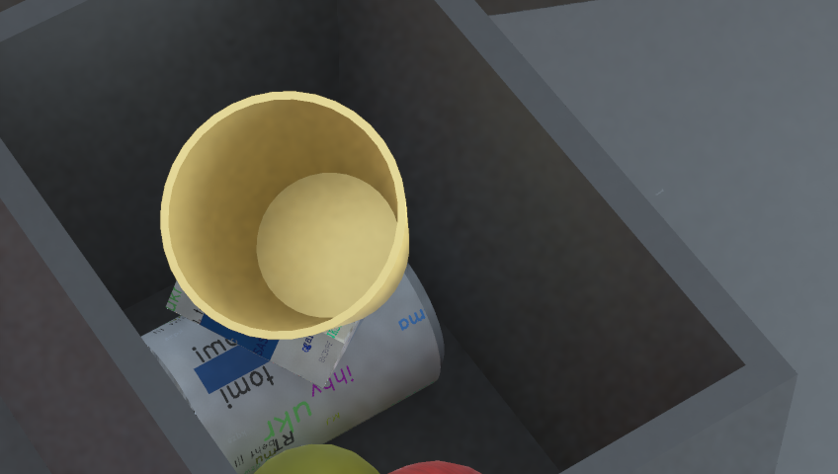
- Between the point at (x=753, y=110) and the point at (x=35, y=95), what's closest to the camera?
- The point at (x=35, y=95).
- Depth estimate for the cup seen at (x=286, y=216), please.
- 103.9 cm.
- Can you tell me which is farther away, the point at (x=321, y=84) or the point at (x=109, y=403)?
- The point at (x=321, y=84).
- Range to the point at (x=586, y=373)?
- 107.6 cm.
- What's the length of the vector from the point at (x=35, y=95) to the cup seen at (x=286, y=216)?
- 11.3 cm.
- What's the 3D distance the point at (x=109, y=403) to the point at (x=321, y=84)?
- 24.0 cm.
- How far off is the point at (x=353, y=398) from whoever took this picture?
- 111.7 cm.
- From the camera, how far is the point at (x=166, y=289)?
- 121.2 cm.
